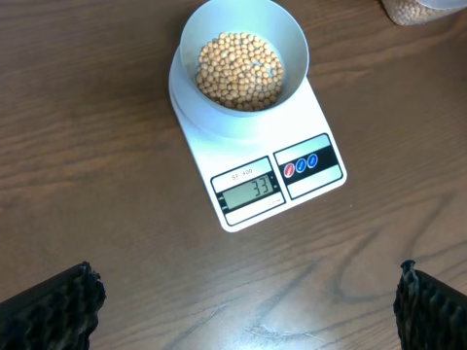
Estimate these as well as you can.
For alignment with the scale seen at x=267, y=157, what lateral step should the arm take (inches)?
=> 0.6 in to the right.
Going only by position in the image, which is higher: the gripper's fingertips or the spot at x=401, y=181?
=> The spot at x=401, y=181.
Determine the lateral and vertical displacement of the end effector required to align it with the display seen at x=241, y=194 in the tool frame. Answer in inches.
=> 0.4 in to the left; 3.7 in down.
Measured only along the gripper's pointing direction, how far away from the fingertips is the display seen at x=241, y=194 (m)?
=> ~0.221 m.
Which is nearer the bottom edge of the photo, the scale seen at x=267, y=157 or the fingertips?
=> The fingertips.
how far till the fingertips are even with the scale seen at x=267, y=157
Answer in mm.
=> ~245 mm.
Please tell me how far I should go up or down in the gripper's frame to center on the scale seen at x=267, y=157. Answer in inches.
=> 2.4 in down.
